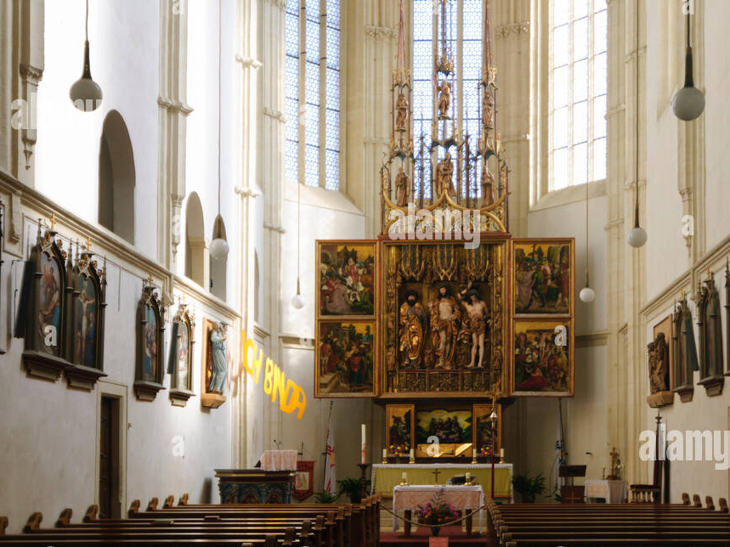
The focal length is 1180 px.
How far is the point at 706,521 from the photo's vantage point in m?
13.4

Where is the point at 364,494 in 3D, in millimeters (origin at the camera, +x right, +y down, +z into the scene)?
(-15, 5048, 26956)

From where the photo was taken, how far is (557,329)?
27.8m

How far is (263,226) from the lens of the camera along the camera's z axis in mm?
28733

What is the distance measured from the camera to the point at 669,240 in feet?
72.5

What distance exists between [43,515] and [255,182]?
14.3m

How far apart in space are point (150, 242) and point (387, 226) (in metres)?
10.7

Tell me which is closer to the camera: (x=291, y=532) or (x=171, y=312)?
(x=291, y=532)

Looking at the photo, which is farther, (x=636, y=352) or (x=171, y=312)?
(x=636, y=352)

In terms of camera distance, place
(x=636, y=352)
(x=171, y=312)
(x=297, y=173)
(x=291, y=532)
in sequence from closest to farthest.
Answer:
1. (x=291, y=532)
2. (x=171, y=312)
3. (x=636, y=352)
4. (x=297, y=173)

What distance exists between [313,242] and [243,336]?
6.09 metres

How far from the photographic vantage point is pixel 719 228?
17678mm

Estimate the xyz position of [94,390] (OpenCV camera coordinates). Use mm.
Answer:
(-3582, 1552, 15905)

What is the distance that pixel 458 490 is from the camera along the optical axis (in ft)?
69.9

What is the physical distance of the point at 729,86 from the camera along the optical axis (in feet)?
56.4

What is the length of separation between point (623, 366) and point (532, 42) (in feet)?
33.9

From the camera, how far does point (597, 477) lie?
2837 centimetres

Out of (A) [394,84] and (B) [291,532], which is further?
(A) [394,84]

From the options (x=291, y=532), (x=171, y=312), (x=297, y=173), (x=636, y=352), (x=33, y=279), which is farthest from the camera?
(x=297, y=173)

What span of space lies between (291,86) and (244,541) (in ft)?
74.5

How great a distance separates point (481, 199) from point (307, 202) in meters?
4.71

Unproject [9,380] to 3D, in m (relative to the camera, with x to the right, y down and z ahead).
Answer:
(-3.78, 1.14, 12.82)

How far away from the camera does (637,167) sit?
25723mm
